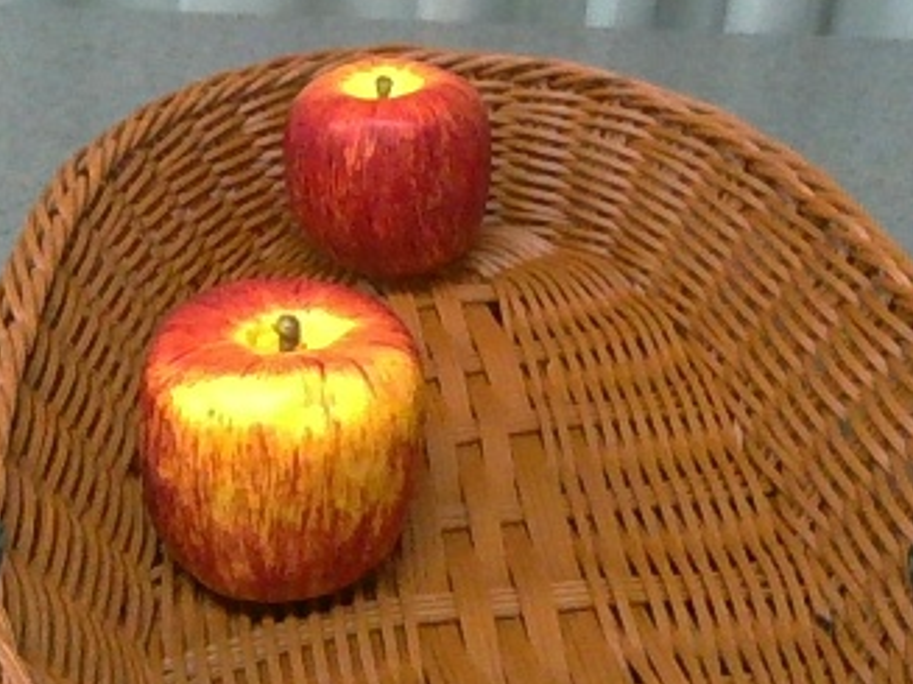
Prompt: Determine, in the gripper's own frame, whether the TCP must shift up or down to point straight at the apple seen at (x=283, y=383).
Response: down

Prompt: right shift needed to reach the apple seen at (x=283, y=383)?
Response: No

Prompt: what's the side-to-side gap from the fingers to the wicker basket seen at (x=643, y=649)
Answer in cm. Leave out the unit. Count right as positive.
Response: 6.2

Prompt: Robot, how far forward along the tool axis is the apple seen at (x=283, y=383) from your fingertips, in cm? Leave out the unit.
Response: 11.2

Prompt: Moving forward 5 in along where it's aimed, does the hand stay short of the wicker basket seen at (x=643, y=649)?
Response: No

